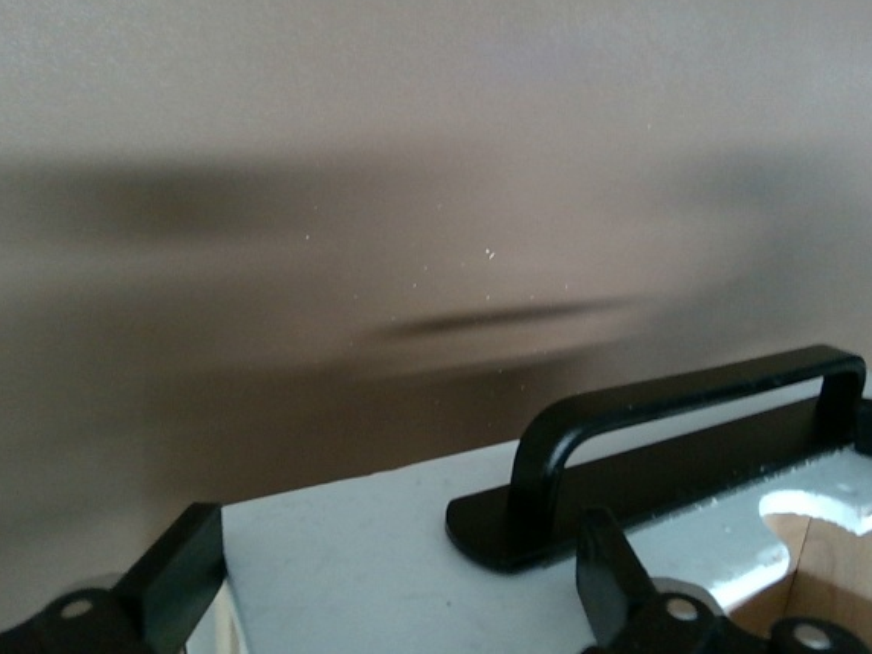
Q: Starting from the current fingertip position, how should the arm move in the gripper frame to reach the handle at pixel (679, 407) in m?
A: It needs 0.08 m right, 0.03 m up and 0.01 m forward.
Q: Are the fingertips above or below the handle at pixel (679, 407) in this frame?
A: In the frame, the fingertips are below the handle at pixel (679, 407).
